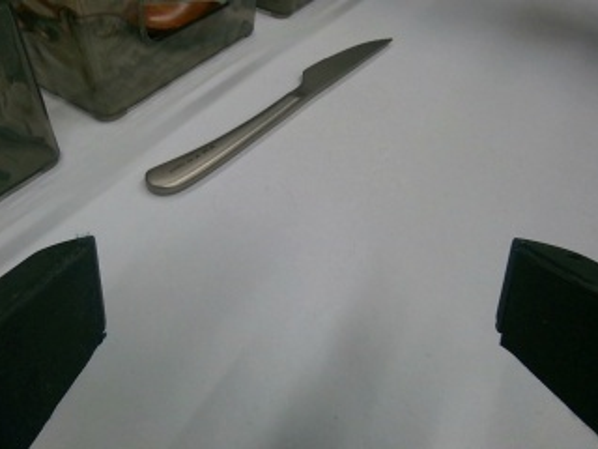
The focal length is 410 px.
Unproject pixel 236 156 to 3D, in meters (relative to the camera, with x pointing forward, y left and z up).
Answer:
(0.213, 0.033, 0.036)

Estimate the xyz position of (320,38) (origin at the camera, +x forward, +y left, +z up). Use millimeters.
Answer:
(313, -16, 143)

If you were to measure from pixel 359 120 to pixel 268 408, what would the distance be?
0.577 ft

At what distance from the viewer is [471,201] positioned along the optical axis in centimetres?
22.0

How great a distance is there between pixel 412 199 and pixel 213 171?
0.10m

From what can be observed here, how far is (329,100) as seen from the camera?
10.21 inches

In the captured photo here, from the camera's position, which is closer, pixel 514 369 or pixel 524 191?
pixel 514 369

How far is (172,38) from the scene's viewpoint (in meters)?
0.22

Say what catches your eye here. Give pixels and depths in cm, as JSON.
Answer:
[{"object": "silver knife", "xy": [270, 113], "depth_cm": 23.4}]

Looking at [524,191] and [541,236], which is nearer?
[541,236]

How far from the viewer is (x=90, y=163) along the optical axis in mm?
193

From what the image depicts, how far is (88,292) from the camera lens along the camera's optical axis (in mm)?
71

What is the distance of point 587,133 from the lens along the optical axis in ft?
0.92

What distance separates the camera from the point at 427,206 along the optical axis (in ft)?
0.70

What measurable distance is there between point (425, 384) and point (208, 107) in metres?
0.18

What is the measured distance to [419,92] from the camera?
11.11 inches

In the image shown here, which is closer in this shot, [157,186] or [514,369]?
[514,369]

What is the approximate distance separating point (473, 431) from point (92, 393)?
13.0cm
